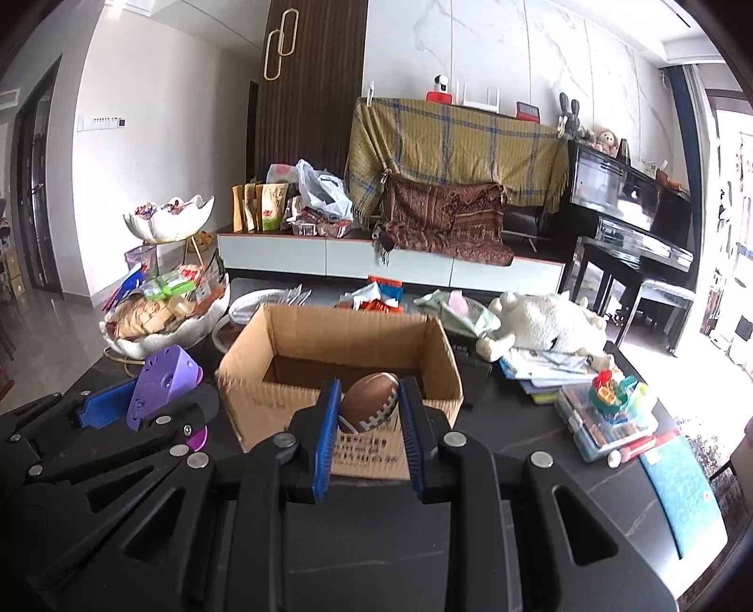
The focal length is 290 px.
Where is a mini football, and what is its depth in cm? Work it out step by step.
Position in the image: (370, 402)
Edge pixels: (365, 432), (371, 374)
Size in the image = √((371 - 365)² + (432 - 374)²) = 58 px
Physical size ≈ 2.4 cm
Depth = focal length · physical size / size in the image = 290 · 2.4 / 58 = 12.0 cm
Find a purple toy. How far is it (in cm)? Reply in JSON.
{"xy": [168, 374], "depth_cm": 12.4}
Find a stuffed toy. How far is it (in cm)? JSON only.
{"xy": [550, 321], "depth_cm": 47.7}
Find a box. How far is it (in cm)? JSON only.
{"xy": [270, 374], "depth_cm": 37.5}
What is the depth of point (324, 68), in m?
1.331
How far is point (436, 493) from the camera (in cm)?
6.2
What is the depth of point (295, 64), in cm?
131.0
